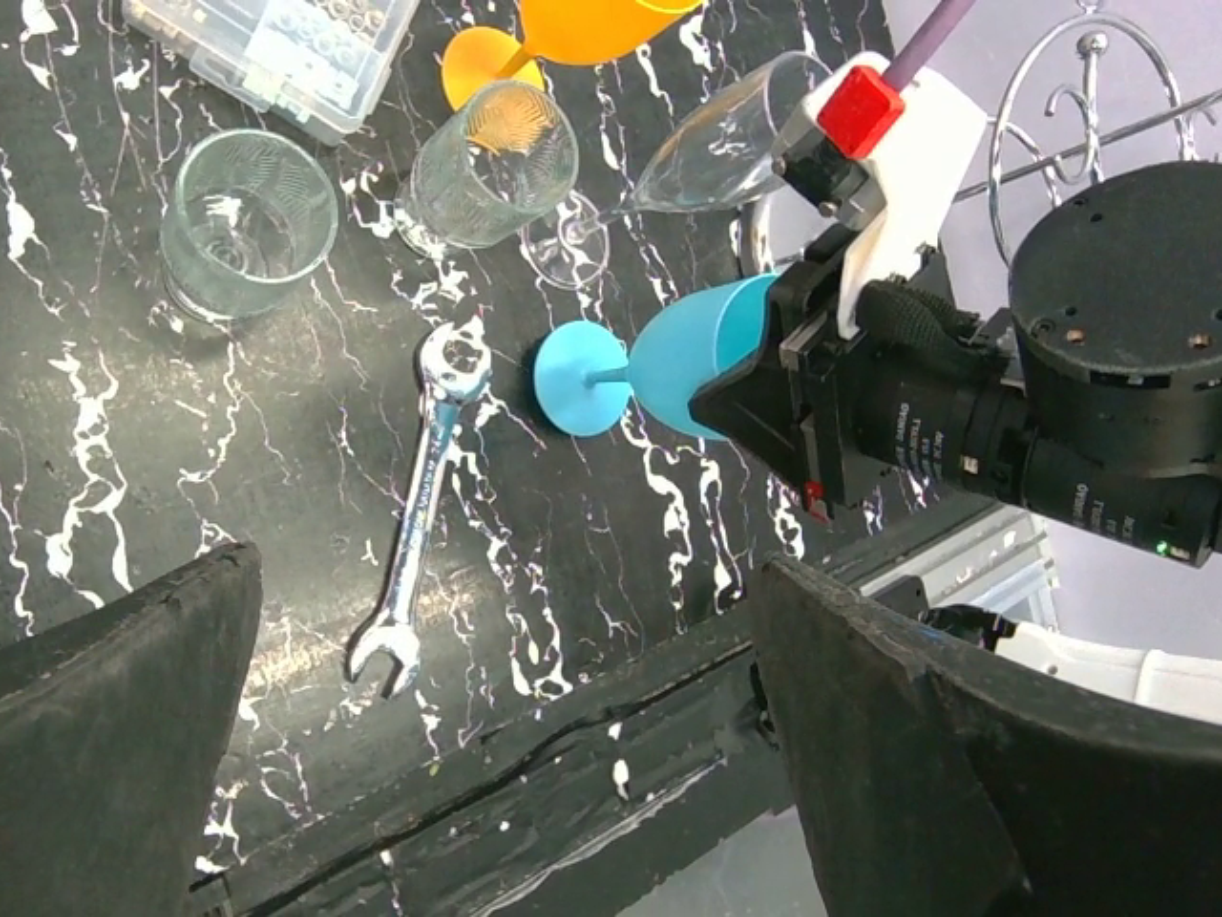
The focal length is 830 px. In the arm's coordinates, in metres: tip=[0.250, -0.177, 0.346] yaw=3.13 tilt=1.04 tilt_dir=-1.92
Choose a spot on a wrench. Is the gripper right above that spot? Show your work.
Wrench: pixel (453, 358)
Where the gripper would land: (202, 540)
Gap right in the image: about 0.144 m
Gap up in the image: about 0.111 m
Image right, in the arm's axes = (cos(yaw), sin(yaw)) = (cos(3.13), sin(3.13)) = (-1.000, 0.012)
Image up, in the arm's axes = (-sin(yaw), cos(yaw)) = (-0.012, -1.000)
Move = gap right * image right + gap up * image up = 0.144 * (-1.000, 0.012) + 0.111 * (-0.012, -1.000) = (-0.145, -0.109) m
New position = tip + move = (0.250, -0.177) + (-0.145, -0.109) = (0.105, -0.286) m
Distance to move = sqrt((-0.145)^2 + (-0.109)^2) = 0.181 m
Lined up (within 0.02 m)? 0.181 >= 0.02, so no
